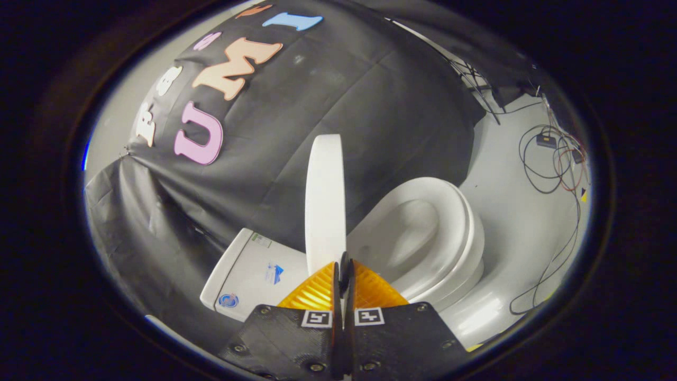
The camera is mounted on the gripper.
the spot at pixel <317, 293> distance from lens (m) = 0.092
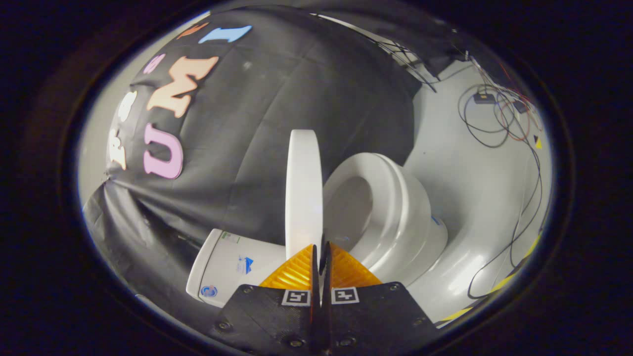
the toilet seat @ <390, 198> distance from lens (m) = 0.231
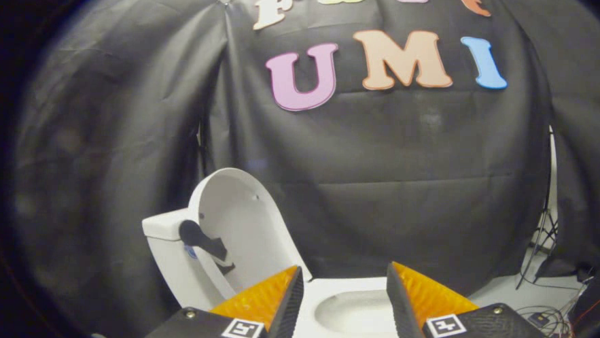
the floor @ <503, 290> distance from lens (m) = 0.580
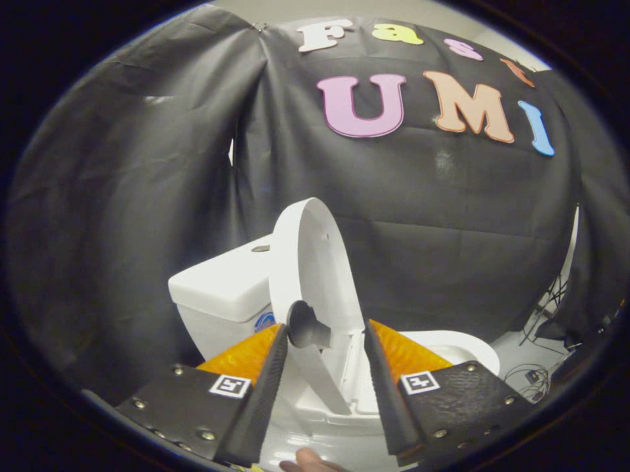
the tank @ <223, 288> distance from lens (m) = 0.203
